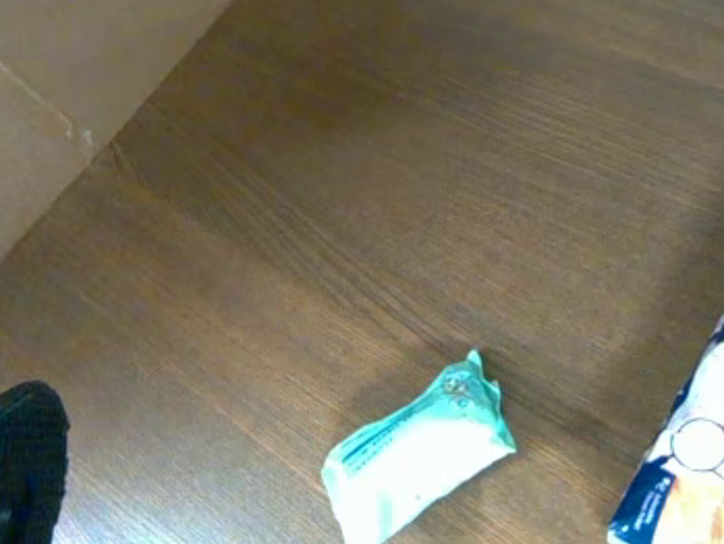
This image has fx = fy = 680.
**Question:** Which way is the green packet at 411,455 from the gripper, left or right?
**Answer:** For the green packet at 411,455, it's left.

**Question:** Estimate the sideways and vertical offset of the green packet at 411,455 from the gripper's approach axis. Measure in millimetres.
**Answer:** It's 17 millimetres to the left and 228 millimetres down in the gripper's frame.

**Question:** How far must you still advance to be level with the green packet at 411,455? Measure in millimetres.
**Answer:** The green packet at 411,455: 196 millimetres.

